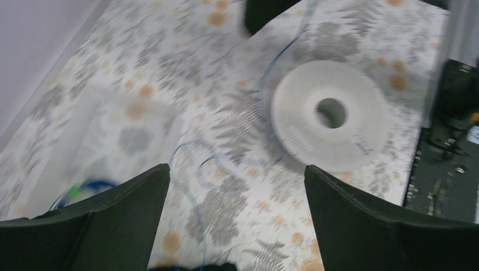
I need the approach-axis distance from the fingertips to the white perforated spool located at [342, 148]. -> About 15.7cm along the axis.
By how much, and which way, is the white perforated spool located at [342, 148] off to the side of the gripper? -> Best guess: 16.5cm to the right.
